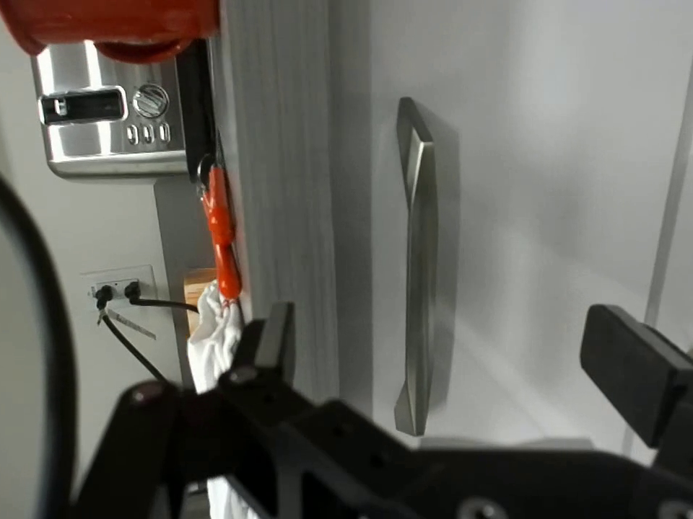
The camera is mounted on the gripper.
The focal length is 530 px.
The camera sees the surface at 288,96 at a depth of 20 centimetres.
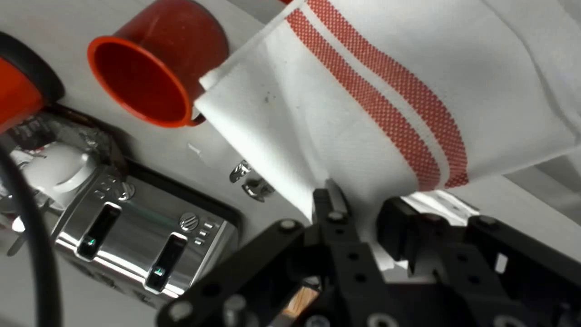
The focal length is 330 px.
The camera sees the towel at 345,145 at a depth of 16 centimetres.
